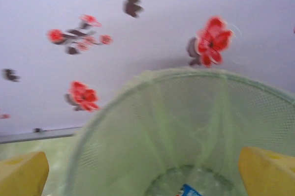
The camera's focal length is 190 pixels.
tool-frame move to the blue label seen at (189, 194) (centimeters)	9 to the right / 26 down / 16 forward
